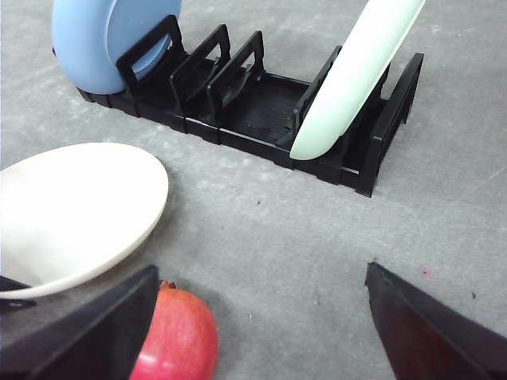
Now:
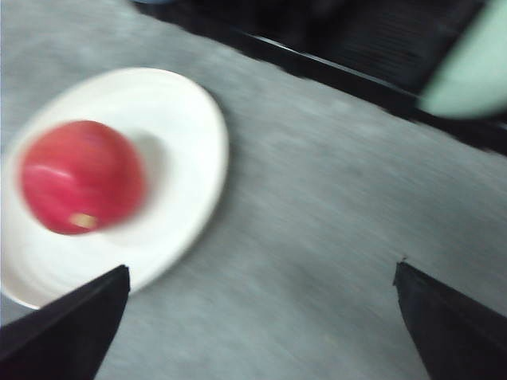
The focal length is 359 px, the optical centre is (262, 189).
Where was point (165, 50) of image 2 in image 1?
[112, 128]
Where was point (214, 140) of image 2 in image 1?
[156, 188]
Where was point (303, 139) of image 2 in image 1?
[222, 184]
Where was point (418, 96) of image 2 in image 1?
[291, 152]
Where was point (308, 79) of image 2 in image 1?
[222, 145]
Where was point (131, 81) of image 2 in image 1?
[86, 151]
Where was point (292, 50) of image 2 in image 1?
[210, 126]
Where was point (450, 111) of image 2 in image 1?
[301, 157]
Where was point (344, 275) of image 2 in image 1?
[255, 269]
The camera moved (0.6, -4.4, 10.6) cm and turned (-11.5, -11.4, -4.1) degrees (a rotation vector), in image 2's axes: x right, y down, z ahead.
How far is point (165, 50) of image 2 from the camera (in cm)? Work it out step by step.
In image 1: (112, 128)
Lens distortion: small
With the camera's turn undone = (112, 128) rotated by (11.5, 11.4, 4.1) degrees = (192, 48)
Shift in x = 192 - 165 = 27 px
Pixels from centre = 192 - 262 = -70 px
Depth = (focal length * move right - pixels from centre * move ahead) / shift = (359 * 0.6 - (-70) * 10.6) / 27 = (215.4 - (-742)) / 27 = 957.4 / 27 = 35.5 cm
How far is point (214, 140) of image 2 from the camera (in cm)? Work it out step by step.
In image 1: (156, 188)
Lens distortion: small
With the camera's turn undone = (156, 188) rotated by (11.5, 11.4, 4.1) degrees = (232, 111)
Shift in y = 111 - 140 = -29 px
Pixels from centre = 111 - 189 = -78 px
Depth = (focal length * move down - pixels from centre * move ahead) / shift = (359 * (-4.4) - (-78) * 10.6) / (-29) = (-1579.6 - (-826.8)) / (-29) = -752.8 / (-29) = 26.0 cm
